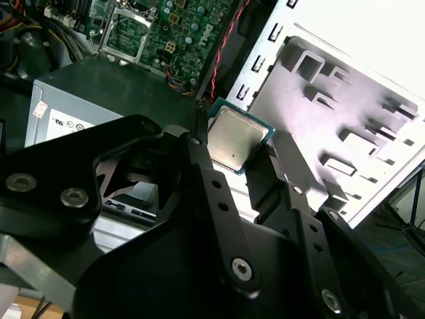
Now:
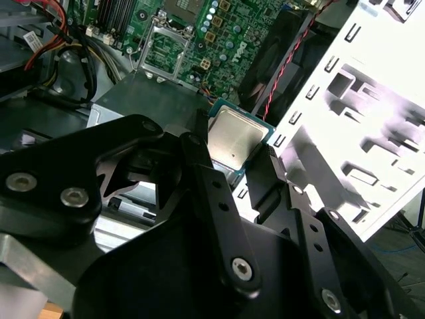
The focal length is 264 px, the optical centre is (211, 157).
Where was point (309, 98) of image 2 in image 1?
[256, 70]
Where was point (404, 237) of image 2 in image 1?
[399, 235]
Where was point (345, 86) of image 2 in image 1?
[315, 70]
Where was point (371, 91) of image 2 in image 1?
[344, 76]
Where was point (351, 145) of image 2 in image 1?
[326, 132]
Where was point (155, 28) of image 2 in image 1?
[116, 9]
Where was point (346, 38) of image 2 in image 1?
[289, 4]
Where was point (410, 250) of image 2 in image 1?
[405, 248]
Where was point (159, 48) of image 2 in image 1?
[123, 31]
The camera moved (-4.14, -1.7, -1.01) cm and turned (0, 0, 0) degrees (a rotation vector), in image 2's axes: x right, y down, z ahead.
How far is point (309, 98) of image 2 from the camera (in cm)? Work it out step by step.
Match in image 1: (256, 70)
Lens distortion: small
With the camera's turn undone = (256, 70) rotated by (0, 0, 0) degrees = (256, 70)
Parallax in x = 256 - 309 = -53 px
Pixels from centre = 256 - 211 = 45 px
Depth = (focal length × move right - pixels from centre × move ahead) / parallax = (264 × (-4.14) - 45 × (-1.01)) / (-53) = (-1092.96 - (-45.45)) / (-53) = -1047.51 / (-53) = 19.8 cm
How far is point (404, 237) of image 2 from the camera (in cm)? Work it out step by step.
Match in image 1: (399, 235)
Lens distortion: small
With the camera's turn undone = (399, 235) rotated by (0, 0, 0) degrees = (399, 235)
Parallax in x = 399 - 404 = -5 px, too small to triangulate
Depth by eye ≈ 168.7 cm
